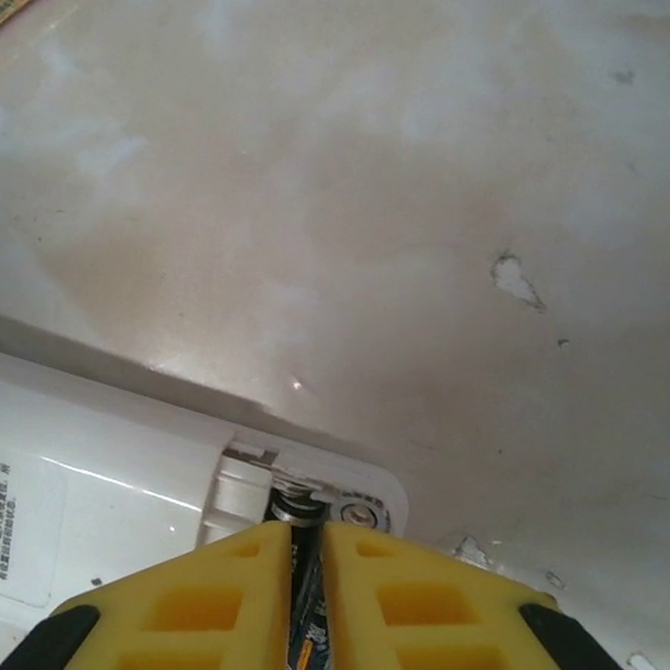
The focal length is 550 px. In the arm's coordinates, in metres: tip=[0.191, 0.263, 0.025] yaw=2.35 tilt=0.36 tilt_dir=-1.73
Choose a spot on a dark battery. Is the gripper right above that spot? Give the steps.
Dark battery: pixel (304, 593)
Spot straight below the gripper: (319, 531)
Error right in the picture: about -0.002 m
Error up in the picture: about -0.012 m
Picture right, in the arm's axes = (cos(yaw), sin(yaw)) = (cos(2.35), sin(2.35)) = (-0.703, 0.711)
Picture up, in the arm's axes = (-sin(yaw), cos(yaw)) = (-0.711, -0.703)
Move = error right * picture right + error up * picture up = -0.002 * (-0.703, 0.711) + (-0.012) * (-0.711, -0.703) = (0.010, 0.007) m
Target = tip + move = (0.191, 0.263) + (0.010, 0.007) = (0.201, 0.270) m
Distance to move = sqrt(0.010^2 + 0.007^2) = 0.012 m
Lined up (within 0.02 m)? 0.012 < 0.02, so yes
